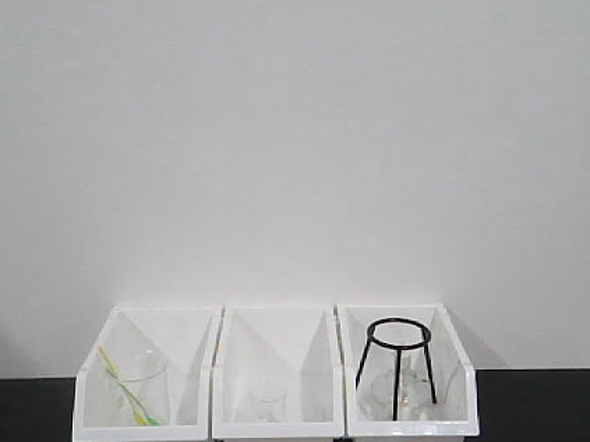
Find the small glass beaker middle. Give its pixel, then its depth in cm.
(264, 406), 91.9 cm
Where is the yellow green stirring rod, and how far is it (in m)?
(141, 417), 0.905 m
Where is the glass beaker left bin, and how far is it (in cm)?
(133, 379), 98.4 cm
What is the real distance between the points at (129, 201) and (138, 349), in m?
0.21
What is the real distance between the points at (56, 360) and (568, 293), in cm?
75.4
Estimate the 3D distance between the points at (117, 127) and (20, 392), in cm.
41.3
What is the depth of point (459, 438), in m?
0.81
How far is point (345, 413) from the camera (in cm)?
80.5
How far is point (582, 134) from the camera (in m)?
0.90
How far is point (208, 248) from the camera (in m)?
0.94
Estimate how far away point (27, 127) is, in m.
0.88
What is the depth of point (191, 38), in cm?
83.4
